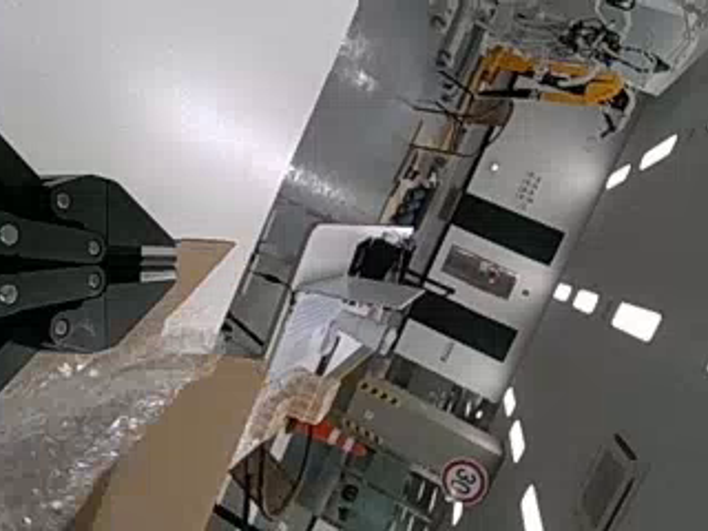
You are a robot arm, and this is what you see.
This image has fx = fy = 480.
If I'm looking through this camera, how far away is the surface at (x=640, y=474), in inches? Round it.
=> 133 in
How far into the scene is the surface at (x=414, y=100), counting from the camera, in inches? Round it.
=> 160 in
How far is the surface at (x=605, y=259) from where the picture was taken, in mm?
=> 6665 mm
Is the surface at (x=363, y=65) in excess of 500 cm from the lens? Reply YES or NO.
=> NO
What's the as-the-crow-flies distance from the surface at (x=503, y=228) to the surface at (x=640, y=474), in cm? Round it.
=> 585 cm
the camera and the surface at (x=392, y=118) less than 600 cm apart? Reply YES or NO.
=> YES
